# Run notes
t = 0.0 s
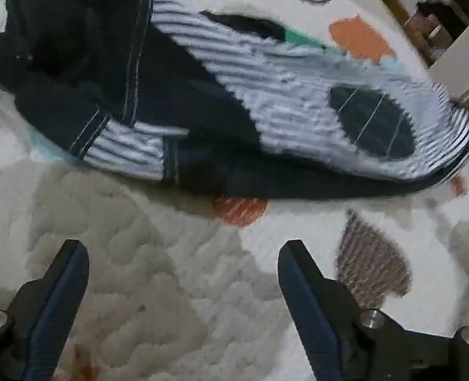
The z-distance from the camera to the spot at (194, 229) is 19 cm.
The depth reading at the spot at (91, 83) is 18 cm.
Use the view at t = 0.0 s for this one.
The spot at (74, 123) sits 17 cm from the camera.
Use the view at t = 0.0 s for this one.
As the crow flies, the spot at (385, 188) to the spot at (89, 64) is 23 cm.
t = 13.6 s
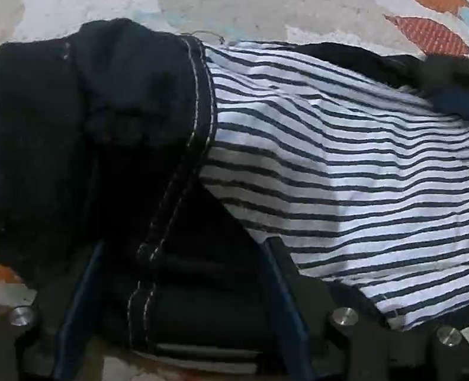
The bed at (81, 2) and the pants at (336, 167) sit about 18 cm from each other.
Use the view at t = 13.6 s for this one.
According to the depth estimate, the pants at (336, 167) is 15 cm from the camera.
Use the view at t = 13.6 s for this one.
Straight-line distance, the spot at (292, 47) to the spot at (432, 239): 11 cm.
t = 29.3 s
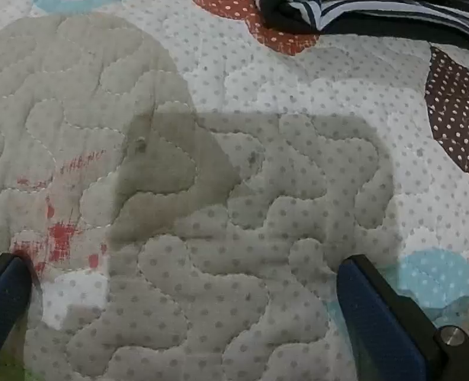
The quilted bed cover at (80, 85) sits 12 cm from the camera.
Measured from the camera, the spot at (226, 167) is 12 cm away.
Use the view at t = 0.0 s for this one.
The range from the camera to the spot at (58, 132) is 17 cm.
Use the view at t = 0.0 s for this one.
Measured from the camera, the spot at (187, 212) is 19 cm away.
